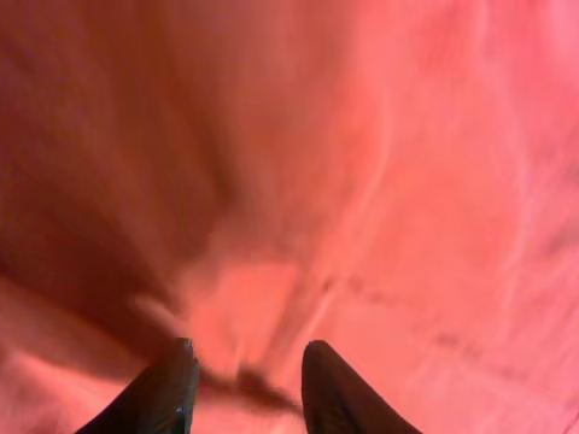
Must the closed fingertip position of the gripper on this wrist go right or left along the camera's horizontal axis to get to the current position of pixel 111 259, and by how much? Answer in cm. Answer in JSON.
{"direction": "left", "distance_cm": 4.0}

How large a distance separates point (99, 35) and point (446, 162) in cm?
11.6

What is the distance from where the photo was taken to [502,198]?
0.152m

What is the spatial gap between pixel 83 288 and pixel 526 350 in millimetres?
171

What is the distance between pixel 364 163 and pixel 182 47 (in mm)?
66

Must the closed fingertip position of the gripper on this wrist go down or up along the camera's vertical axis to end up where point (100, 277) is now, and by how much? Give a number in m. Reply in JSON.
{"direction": "up", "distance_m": 0.017}

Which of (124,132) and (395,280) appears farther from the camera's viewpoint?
(395,280)

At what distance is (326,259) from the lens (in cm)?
13.1

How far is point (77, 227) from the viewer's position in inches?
3.97

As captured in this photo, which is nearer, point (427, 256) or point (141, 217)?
point (141, 217)

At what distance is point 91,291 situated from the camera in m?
0.105

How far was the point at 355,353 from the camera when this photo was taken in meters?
0.141

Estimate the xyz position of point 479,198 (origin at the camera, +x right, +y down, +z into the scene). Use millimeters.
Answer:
(68, -7, 149)

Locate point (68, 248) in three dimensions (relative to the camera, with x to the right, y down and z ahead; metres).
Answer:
(-0.060, 0.009, 0.101)

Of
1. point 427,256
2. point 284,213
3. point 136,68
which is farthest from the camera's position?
point 427,256

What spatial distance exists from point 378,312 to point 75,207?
0.104m

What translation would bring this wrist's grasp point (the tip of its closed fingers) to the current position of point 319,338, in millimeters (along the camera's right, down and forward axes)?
(20, 7, 41)

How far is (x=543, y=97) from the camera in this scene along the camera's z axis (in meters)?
0.152

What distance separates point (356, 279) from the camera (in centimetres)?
13.6

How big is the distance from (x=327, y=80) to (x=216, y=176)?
4.5cm

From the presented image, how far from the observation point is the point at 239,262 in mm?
120

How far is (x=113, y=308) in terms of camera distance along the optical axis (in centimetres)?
10.8

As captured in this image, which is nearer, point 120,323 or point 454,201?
point 120,323

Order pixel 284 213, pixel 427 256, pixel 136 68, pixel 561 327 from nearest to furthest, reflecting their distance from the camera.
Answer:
pixel 136 68
pixel 284 213
pixel 427 256
pixel 561 327

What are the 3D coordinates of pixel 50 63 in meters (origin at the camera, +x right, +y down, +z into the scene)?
(-0.061, -0.039, 0.093)

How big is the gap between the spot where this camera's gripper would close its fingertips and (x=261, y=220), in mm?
42
